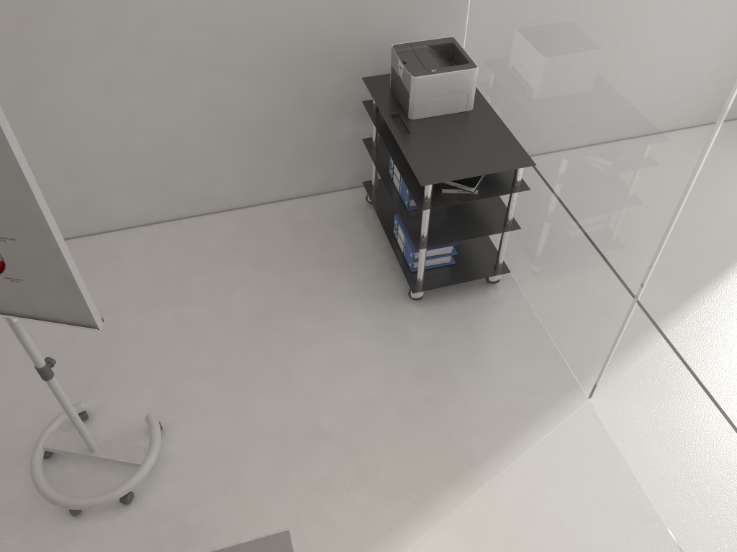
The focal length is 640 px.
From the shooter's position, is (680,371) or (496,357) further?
(496,357)

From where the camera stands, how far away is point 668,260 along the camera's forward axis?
7.56 feet

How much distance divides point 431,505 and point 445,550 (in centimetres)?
19

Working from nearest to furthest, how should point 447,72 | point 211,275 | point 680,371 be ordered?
point 680,371 → point 447,72 → point 211,275

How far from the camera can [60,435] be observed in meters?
2.82

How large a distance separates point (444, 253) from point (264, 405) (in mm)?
1238

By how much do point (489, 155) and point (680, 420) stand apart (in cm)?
140

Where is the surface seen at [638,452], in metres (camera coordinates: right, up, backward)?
(1.16, -0.76, -2.75)

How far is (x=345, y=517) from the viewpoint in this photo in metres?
2.68

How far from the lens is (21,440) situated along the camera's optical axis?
9.60 feet

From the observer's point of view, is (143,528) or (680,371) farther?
(143,528)

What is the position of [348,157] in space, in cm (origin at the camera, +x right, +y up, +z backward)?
(-12, 74, -401)

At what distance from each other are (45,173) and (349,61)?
178cm

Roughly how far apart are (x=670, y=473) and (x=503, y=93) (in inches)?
77.0

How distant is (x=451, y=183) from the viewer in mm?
3029

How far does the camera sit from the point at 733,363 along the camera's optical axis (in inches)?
82.5

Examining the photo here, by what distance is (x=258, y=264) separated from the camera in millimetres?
3708

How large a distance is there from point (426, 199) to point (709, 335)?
1.32 metres

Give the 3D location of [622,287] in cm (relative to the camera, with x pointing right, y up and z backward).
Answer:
(104, -5, -261)

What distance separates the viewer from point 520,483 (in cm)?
279

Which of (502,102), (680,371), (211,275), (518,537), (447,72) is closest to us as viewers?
(680,371)

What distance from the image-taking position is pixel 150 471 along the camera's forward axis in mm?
2821

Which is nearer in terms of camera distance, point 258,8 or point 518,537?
point 518,537
